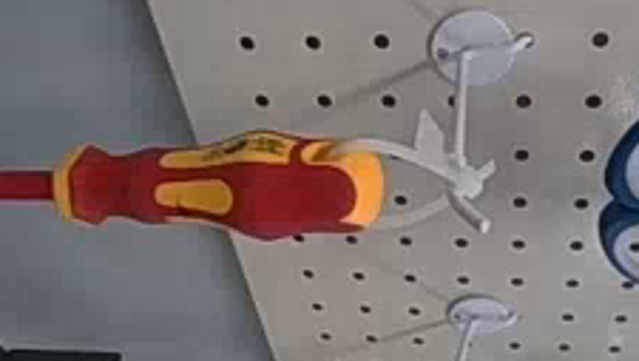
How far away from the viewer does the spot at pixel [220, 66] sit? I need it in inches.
Looks like 10.9 in.
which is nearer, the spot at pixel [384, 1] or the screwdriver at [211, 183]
Looks like the screwdriver at [211, 183].
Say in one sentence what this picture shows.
A red and yellow screwdriver hangs by a pale plastic tie from a hook on a pegboard.
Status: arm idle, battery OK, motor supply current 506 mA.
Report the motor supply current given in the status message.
506 mA
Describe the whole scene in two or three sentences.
A light-coloured board with rows of dark holes fills much of the view, with white hooks attached to it. A tool with a red and yellow handle hangs from one hook by a pale plastic tie, and part of a blue and white object shows at the right edge. A plain grey-blue area lies to the left of the board.
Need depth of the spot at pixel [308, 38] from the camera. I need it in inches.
It's roughly 10.0 in from the lens.
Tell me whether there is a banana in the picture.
No, there is no banana in view.
